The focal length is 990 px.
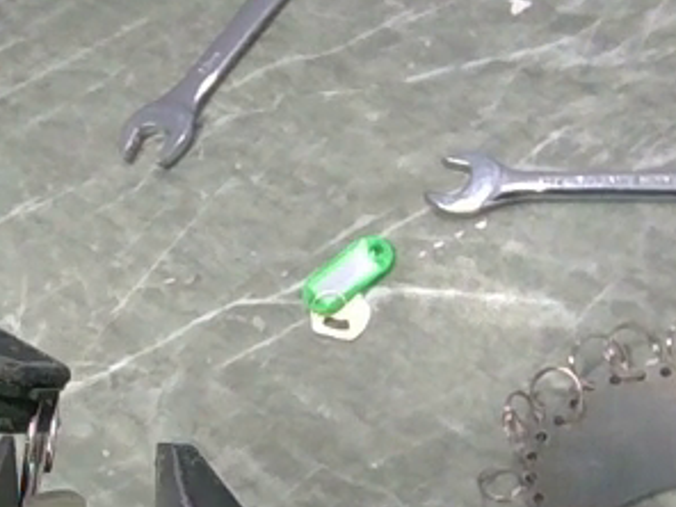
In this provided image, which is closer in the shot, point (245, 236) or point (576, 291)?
point (576, 291)

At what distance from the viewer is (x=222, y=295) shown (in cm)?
50.5

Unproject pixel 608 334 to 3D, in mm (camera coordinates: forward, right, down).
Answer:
(447, 110, 35)

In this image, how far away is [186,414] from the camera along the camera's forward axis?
473mm

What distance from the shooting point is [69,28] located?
2.130ft

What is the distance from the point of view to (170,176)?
21.93 inches

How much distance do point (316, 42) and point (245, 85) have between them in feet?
0.151

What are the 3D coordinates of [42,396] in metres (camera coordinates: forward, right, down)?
(0.146, -0.045, 0.022)

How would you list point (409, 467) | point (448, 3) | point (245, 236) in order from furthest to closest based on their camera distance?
1. point (448, 3)
2. point (245, 236)
3. point (409, 467)

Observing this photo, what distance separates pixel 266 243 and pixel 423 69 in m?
0.126

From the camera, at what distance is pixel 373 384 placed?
0.459 m

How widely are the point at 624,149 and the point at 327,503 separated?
212mm

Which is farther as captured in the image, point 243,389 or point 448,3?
point 448,3

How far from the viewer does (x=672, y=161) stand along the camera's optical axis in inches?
19.16

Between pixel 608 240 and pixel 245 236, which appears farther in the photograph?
pixel 245 236

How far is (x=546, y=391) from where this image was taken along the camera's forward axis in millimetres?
440

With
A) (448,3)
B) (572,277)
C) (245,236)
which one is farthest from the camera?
(448,3)

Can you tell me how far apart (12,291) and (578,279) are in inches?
11.66

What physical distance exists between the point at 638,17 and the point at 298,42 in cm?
17.5

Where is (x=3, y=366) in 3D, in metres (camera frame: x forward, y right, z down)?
(0.142, -0.050, 0.017)

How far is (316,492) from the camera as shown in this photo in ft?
1.435

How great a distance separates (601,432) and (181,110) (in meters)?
0.292

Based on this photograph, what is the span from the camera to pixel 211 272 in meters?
0.514
